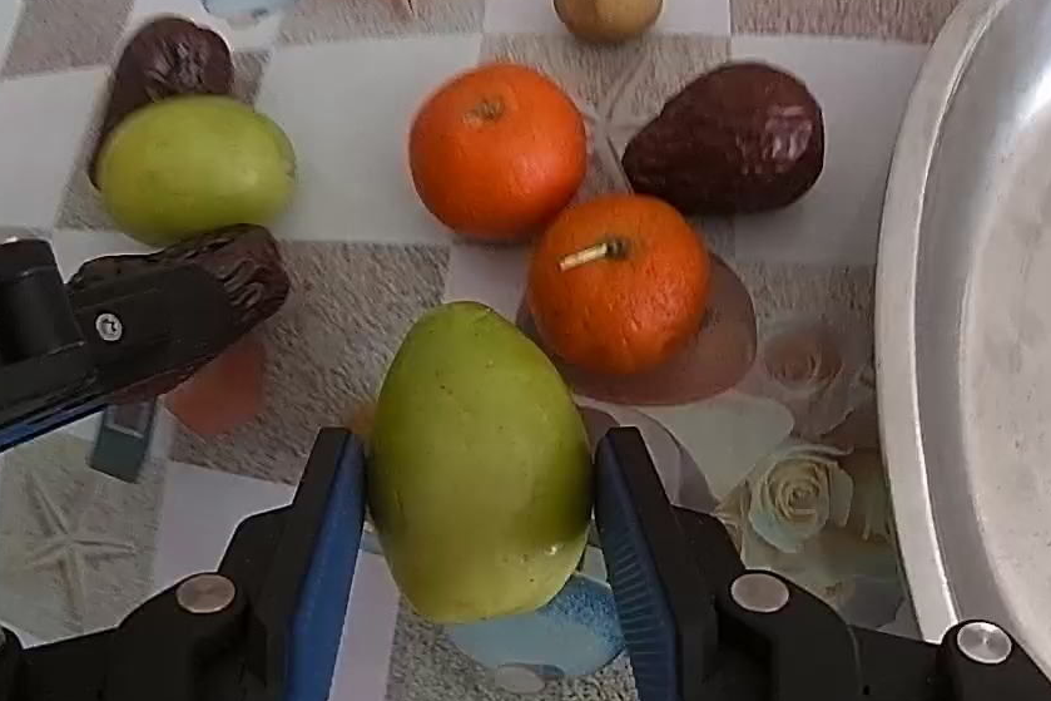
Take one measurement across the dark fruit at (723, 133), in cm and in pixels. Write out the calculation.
Physical size ~ 3.2 cm
Edge pixels: (723, 65), (723, 213)
Size in the image = 213 - 65 = 148 px
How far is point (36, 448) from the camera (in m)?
0.199
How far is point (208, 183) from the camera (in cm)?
17.7
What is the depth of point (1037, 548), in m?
0.128
